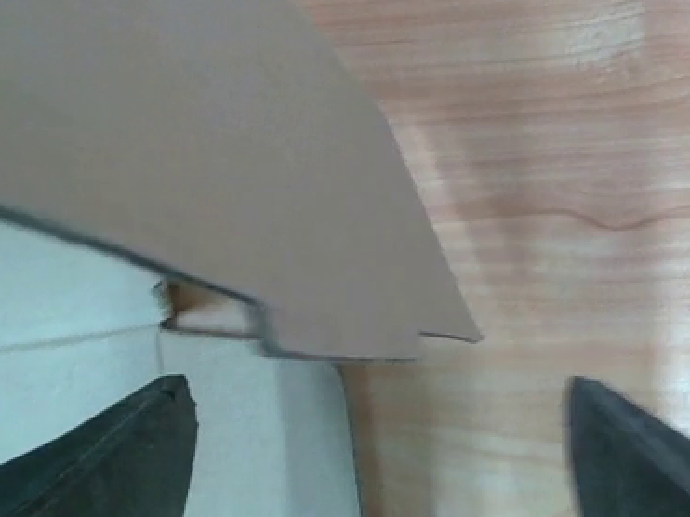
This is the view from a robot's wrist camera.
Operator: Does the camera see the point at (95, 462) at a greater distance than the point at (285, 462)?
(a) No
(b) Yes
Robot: a
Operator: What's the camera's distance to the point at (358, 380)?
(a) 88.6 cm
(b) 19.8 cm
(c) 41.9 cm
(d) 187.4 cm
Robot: b
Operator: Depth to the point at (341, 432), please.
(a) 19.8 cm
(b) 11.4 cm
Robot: a
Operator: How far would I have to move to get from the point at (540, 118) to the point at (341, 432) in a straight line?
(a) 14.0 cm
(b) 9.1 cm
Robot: b
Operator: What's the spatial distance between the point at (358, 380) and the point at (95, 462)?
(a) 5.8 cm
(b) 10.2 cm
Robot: b
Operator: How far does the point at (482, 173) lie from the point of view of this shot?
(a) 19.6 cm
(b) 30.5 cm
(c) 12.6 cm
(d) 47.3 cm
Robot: a
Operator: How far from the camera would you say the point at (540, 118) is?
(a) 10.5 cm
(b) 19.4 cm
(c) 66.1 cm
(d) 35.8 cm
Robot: b
